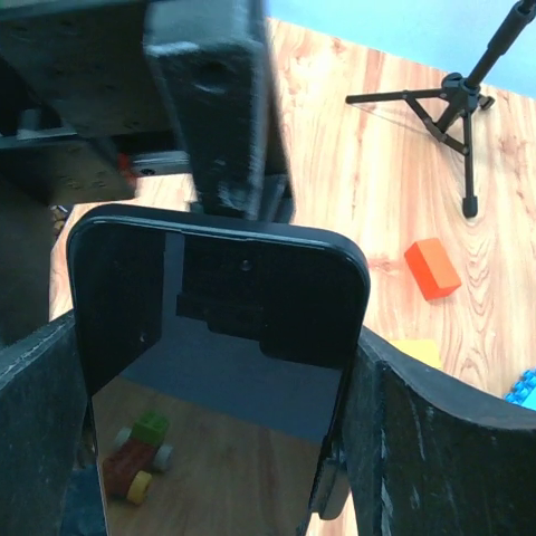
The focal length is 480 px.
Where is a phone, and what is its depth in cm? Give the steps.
Position in the image: (219, 300)
Opposite edges: (70, 282), (356, 345)
Apparent size = √((356 - 70)² + (345 - 282)²) = 293 px
Real size ≈ 7.0 cm
Depth = focal length · real size / apparent size = 480 · 7.0 / 293 = 11.5 cm
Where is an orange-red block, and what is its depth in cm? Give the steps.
Position in the image: (427, 256)
Opposite edges: (418, 242), (446, 297)
Apparent size = √((446 - 418)² + (297 - 242)²) = 62 px
Real size ≈ 5.5 cm
Depth = focal length · real size / apparent size = 480 · 5.5 / 62 = 42.6 cm
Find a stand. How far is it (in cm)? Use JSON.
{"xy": [459, 92], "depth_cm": 48.3}
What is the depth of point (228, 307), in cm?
11.4
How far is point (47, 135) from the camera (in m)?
0.15
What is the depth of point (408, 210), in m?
0.49
